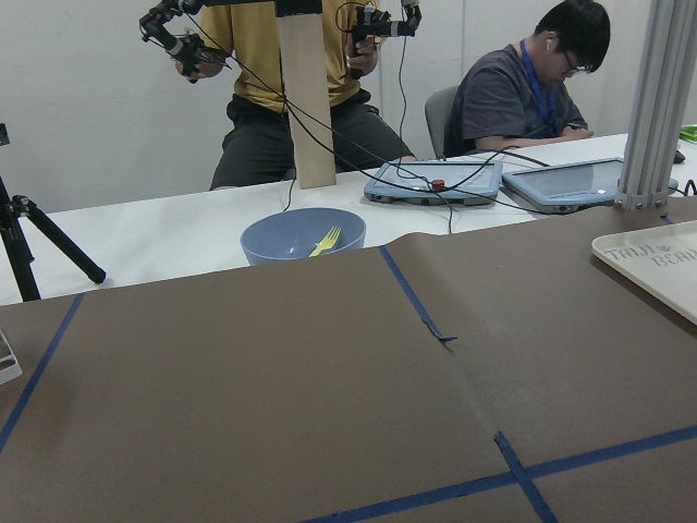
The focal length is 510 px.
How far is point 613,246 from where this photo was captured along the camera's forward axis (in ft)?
2.100

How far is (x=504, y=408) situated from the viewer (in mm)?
420

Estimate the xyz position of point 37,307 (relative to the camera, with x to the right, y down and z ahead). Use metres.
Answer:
(-0.389, 0.054, 0.631)

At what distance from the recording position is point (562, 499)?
0.341 m

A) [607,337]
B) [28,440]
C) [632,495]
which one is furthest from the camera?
[607,337]

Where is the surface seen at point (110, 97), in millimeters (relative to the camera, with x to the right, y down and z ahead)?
(-1053, -737, 2233)

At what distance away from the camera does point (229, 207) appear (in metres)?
1.190

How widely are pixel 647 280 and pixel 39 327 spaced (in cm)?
70.0

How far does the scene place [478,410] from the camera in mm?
420

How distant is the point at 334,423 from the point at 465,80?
143.1 centimetres

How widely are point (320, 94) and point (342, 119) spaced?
0.390m

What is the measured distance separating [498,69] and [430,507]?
1.462 meters

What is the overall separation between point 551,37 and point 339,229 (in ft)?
3.622

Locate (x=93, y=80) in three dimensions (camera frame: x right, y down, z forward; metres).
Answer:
(-1.108, -0.798, 2.188)

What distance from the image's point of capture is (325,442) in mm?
402

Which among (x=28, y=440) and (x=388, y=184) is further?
(x=388, y=184)

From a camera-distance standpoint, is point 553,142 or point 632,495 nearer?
point 632,495

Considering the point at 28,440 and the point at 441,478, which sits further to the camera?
the point at 28,440

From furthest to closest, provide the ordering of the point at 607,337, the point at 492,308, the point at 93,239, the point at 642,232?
the point at 93,239, the point at 642,232, the point at 492,308, the point at 607,337

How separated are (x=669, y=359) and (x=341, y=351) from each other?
300mm

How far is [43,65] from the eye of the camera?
2.122 metres

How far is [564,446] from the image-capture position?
14.97 inches

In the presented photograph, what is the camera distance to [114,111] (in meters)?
2.262
